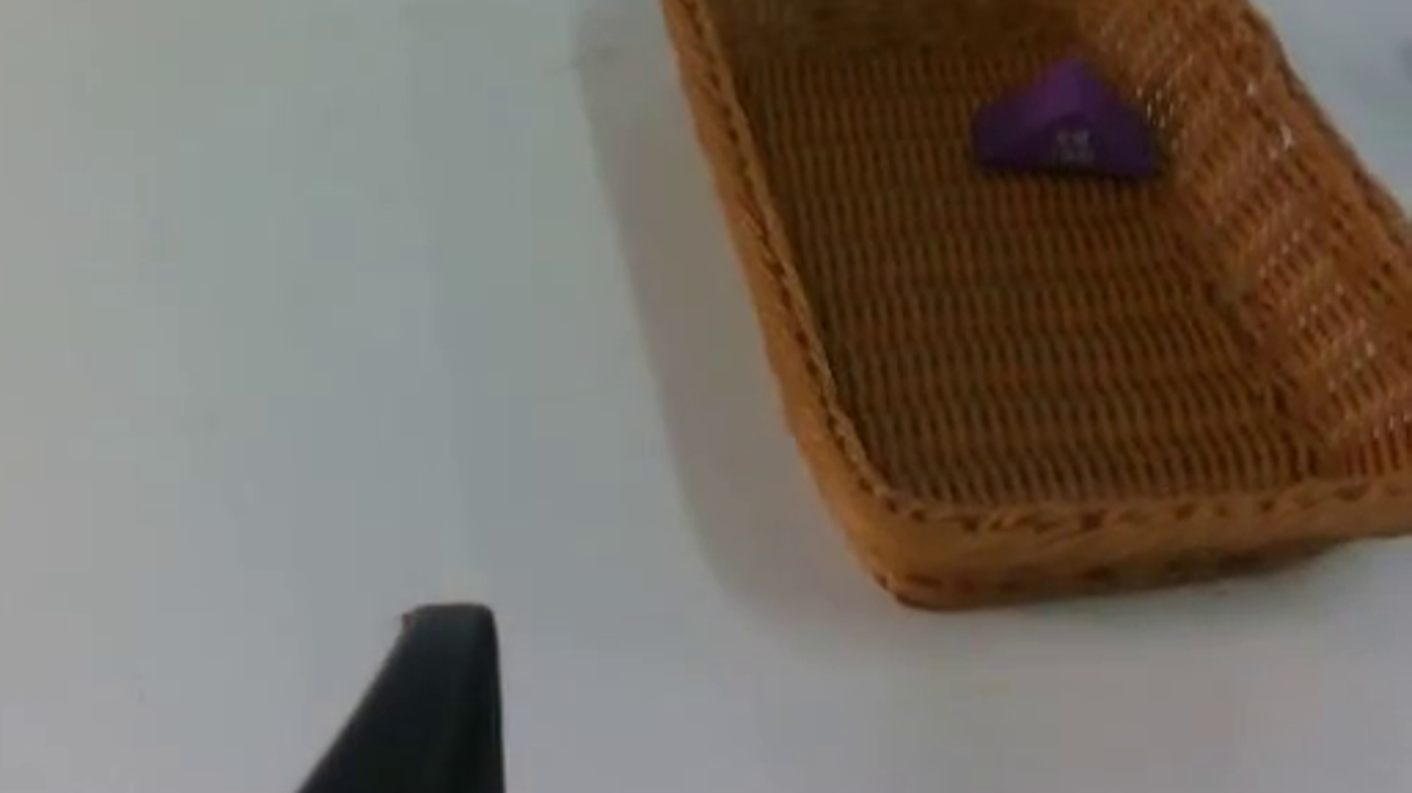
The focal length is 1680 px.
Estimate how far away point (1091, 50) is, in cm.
64.7
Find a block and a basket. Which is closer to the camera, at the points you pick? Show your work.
Block: at (1061, 122), depth ≈ 58.8 cm
Basket: at (752, 191), depth ≈ 51.8 cm
Depths: 51.8 < 58.8
Answer: basket
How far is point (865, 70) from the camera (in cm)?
64.5
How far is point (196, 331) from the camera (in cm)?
55.0
